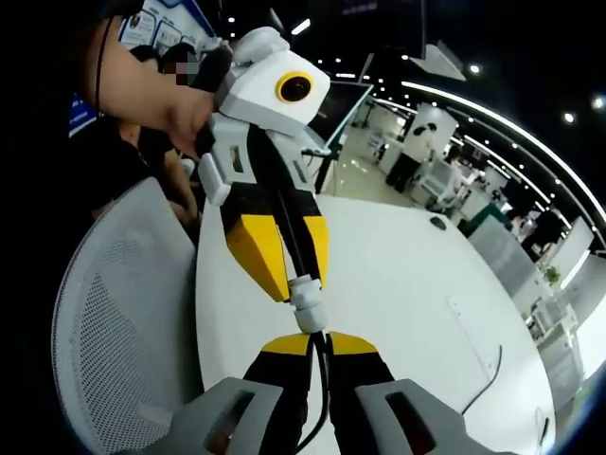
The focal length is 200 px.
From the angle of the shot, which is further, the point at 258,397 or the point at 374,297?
the point at 374,297

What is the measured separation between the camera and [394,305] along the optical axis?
388 millimetres

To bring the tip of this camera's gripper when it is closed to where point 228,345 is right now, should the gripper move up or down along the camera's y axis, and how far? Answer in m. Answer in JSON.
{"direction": "down", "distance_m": 0.095}

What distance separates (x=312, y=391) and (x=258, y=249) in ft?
0.792

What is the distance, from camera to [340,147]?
2.282 ft

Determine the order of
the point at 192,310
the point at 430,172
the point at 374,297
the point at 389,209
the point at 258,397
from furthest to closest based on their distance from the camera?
the point at 430,172
the point at 389,209
the point at 374,297
the point at 192,310
the point at 258,397

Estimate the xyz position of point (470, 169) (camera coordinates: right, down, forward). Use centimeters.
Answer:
(277.9, -116.1, 256.6)

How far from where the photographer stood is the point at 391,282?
44.1 centimetres

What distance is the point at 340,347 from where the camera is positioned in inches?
3.28

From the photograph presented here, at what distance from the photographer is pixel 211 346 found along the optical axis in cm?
22.5

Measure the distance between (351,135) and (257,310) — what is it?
5.373m

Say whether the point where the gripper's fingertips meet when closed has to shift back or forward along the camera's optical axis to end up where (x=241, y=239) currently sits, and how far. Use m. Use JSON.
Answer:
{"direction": "back", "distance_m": 0.018}

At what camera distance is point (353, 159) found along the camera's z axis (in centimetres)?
403.3

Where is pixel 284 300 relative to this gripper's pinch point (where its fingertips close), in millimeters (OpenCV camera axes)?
(-20, -25, -17)

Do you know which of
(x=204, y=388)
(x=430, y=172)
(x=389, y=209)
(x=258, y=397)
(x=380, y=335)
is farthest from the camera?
(x=430, y=172)

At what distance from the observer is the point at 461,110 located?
322.4 cm

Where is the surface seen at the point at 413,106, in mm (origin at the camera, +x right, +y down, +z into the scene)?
(2945, -3738, 4395)

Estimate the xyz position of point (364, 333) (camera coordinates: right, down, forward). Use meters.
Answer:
(0.093, 0.174, 0.318)

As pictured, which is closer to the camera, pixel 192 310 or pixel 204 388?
pixel 204 388

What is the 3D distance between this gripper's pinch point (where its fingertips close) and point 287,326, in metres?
0.189

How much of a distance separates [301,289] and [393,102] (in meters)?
6.461

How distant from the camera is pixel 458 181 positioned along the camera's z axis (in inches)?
90.60

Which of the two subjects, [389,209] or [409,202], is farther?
[409,202]

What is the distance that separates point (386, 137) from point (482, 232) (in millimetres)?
3755

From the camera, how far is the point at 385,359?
11.19 inches

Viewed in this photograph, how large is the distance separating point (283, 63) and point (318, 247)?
0.132 m

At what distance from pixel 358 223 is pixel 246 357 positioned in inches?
18.80
